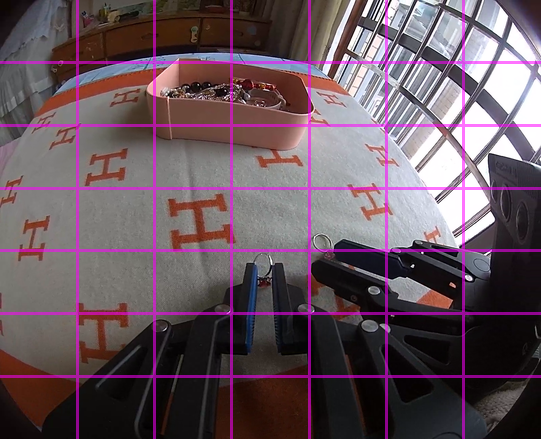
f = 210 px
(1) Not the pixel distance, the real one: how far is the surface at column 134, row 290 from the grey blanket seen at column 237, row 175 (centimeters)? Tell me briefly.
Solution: My estimate is 12.5 centimetres.
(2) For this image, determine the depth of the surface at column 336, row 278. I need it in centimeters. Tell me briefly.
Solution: Somewhere near 12.0 centimetres.
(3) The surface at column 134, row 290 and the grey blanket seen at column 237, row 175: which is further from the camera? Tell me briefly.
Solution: The farther one is the grey blanket seen at column 237, row 175.
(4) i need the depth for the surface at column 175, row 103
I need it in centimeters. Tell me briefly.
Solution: Maybe 15.5 centimetres.
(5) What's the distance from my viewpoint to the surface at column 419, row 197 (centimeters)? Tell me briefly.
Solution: It's roughly 23.5 centimetres from the lens.
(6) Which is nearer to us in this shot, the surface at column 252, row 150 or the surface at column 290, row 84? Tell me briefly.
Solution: The surface at column 252, row 150 is the nearer one.
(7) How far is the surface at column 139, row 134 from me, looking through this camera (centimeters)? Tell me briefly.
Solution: Approximately 18.4 centimetres.
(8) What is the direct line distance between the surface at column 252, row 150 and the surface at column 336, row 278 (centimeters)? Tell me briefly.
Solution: My estimate is 14.4 centimetres.
